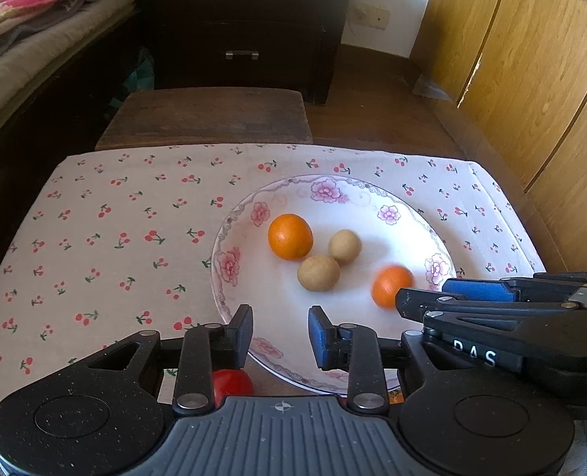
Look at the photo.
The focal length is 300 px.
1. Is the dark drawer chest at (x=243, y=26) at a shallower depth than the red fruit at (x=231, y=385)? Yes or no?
No.
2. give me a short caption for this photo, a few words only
gripper over a plate of small round produce
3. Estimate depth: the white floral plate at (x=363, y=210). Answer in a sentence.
Measured from the camera, the white floral plate at (x=363, y=210) is 10.4 inches away.
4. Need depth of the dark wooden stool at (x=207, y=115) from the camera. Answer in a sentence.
The depth of the dark wooden stool at (x=207, y=115) is 14.2 inches.
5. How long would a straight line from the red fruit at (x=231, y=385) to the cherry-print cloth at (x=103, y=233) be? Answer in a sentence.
The distance of the red fruit at (x=231, y=385) from the cherry-print cloth at (x=103, y=233) is about 7.0 inches.
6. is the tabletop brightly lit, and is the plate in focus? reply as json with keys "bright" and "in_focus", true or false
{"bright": true, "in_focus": true}
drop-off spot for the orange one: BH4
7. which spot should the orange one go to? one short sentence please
the orange one should go to spot BH4.
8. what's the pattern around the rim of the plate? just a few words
pink flowers
